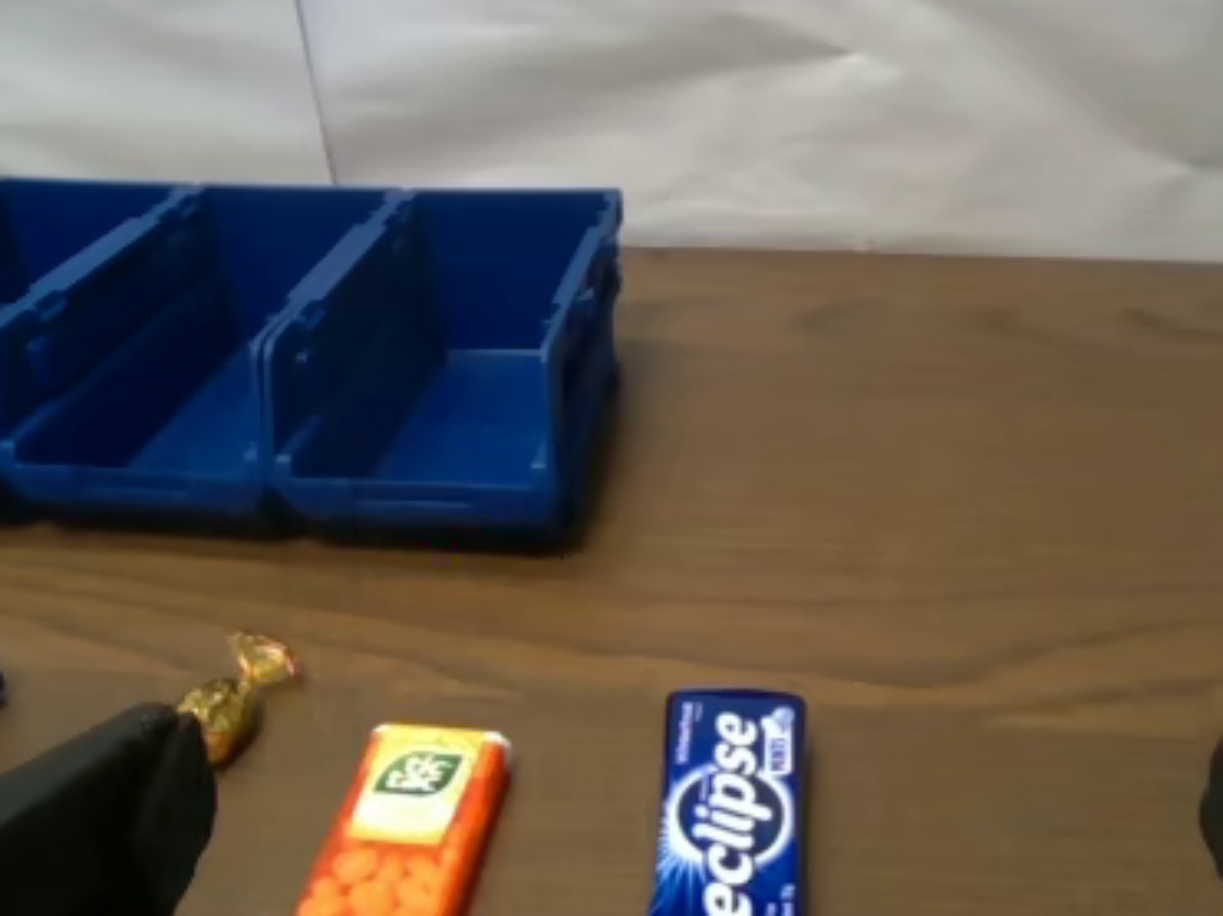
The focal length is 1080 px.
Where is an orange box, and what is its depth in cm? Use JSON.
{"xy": [380, 907], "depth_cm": 25.2}
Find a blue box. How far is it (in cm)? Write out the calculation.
Position in the image: (726, 904)
Edge pixels: (660, 828), (805, 828)
Size in the image = 805 - 660 = 145 px
Actual size ≈ 3.5 cm
Depth = focal length · actual size / size in the image = 1080 · 3.5 / 145 = 26.1 cm
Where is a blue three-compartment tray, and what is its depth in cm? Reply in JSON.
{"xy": [103, 347], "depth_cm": 41.9}
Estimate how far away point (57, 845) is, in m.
0.076
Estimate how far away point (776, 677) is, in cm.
33.6
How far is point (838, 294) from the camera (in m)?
0.573
